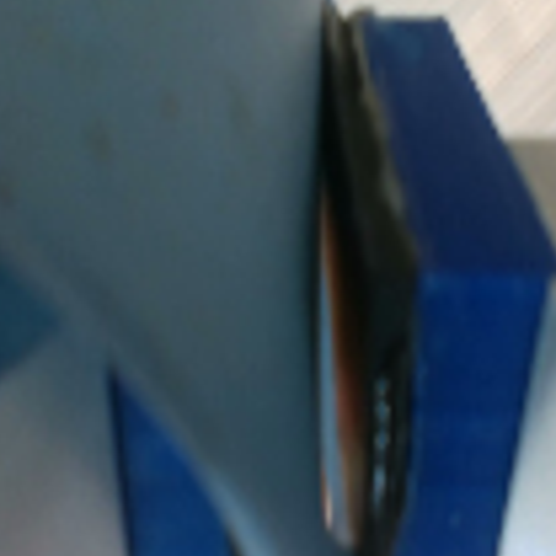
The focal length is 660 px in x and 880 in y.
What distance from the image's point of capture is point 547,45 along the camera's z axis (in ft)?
1.25

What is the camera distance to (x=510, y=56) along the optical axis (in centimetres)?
38.5

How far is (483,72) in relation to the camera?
1.283 ft

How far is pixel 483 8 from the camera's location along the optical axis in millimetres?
377
